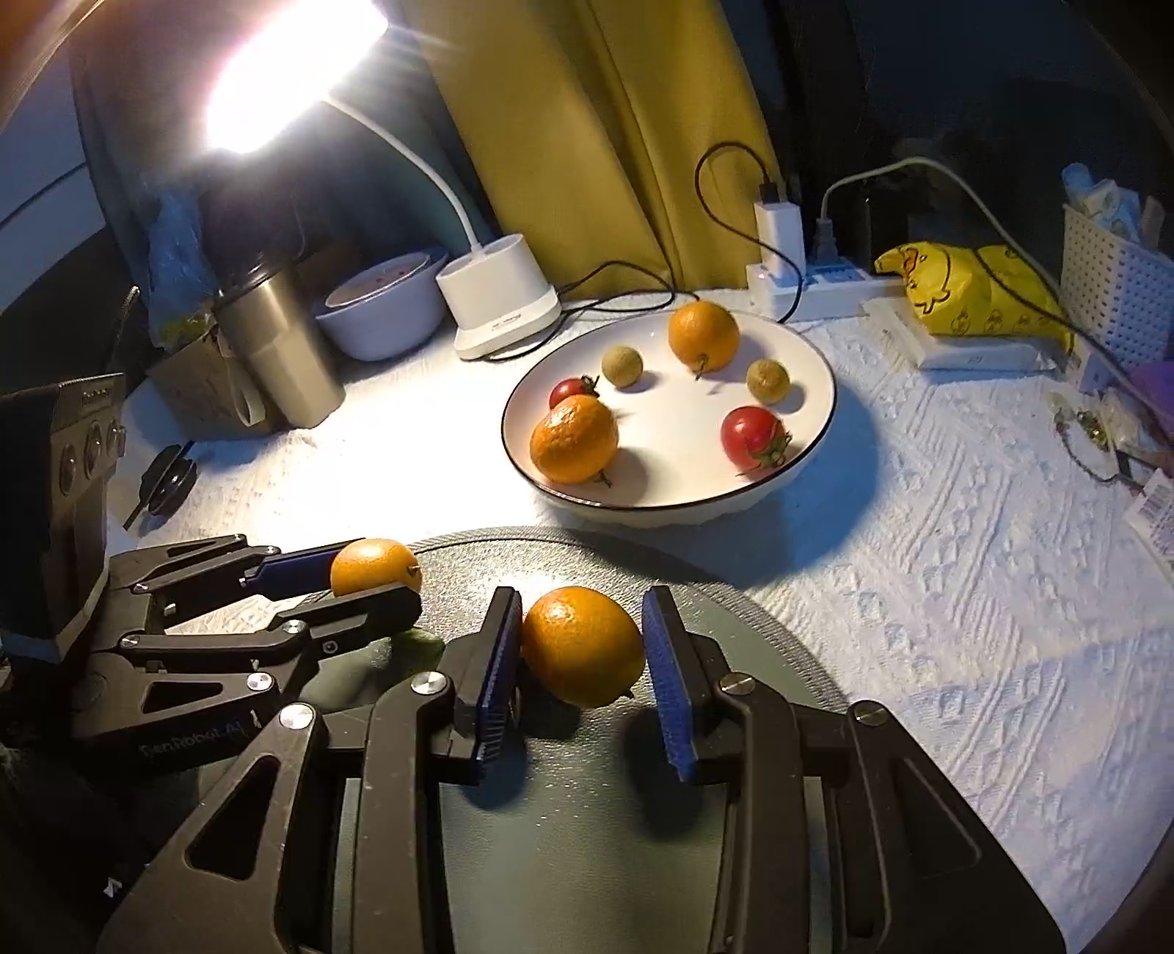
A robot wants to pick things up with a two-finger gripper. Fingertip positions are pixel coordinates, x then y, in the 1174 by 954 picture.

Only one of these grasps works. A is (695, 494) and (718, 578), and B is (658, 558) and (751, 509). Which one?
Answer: A

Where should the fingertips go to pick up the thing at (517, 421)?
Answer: [[494, 489], [644, 449]]

